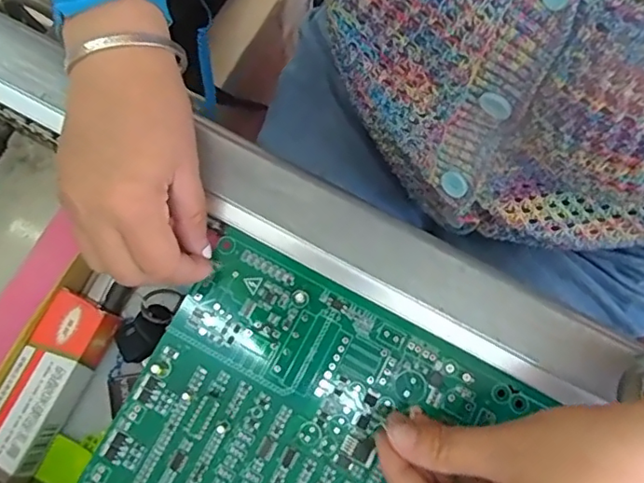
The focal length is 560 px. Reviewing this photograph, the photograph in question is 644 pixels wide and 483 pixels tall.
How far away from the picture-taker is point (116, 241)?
0.259 meters

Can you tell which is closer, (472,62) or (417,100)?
(472,62)

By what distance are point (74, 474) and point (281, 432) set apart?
0.156 m

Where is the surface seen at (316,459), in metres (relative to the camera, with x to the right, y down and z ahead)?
(-0.003, 0.112, 0.294)

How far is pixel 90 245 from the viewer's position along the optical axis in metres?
0.266

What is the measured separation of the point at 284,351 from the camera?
1.003ft

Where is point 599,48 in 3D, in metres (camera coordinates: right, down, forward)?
(0.108, -0.075, 0.217)

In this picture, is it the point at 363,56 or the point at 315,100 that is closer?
the point at 363,56

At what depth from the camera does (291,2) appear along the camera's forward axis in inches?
24.57

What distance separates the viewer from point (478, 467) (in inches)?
9.38

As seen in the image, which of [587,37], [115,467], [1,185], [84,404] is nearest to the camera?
[587,37]

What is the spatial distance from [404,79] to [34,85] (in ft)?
0.699

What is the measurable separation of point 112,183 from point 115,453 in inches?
5.70

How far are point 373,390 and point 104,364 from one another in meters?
0.185

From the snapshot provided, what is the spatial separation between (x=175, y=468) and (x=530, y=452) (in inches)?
6.84

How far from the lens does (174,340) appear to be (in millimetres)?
307

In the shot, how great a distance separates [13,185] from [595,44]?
15.89 inches

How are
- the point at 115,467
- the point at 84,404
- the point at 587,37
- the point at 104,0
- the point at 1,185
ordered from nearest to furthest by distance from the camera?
1. the point at 587,37
2. the point at 104,0
3. the point at 115,467
4. the point at 84,404
5. the point at 1,185

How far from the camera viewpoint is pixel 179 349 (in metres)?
0.305

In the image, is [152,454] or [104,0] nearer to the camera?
[104,0]

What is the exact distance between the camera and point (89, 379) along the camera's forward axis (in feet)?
1.208

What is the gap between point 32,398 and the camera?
1.151ft

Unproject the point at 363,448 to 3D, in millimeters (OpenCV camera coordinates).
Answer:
(22, 107, 295)
